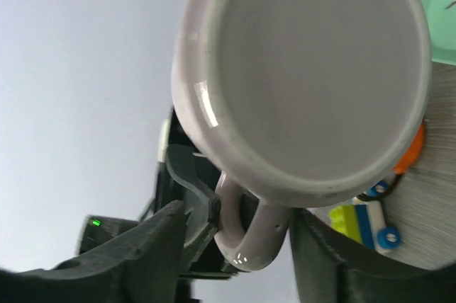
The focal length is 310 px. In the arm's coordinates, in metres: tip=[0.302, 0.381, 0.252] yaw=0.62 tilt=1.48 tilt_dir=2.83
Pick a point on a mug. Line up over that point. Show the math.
Mug: at (301, 72)
Going straight down, the gripper lands at: (236, 210)
Error right in the image ≈ 0.057 m
Error up in the image ≈ 0.048 m
Image right, in the arm's axes = (cos(yaw), sin(yaw)) = (cos(0.62), sin(0.62)) = (0.814, 0.581)
Image up, in the arm's axes = (-sin(yaw), cos(yaw)) = (-0.581, 0.814)
Move = error right · image right + error up · image up = 0.057 · (0.814, 0.581) + 0.048 · (-0.581, 0.814) = (0.019, 0.072) m
Target = tip + move = (0.302, 0.381) + (0.019, 0.072) = (0.321, 0.453) m
Length of the move = √(0.019² + 0.072²) = 0.074 m
Lined up to begin with (within 0.02 m)? 0.074 ≥ 0.02, so no
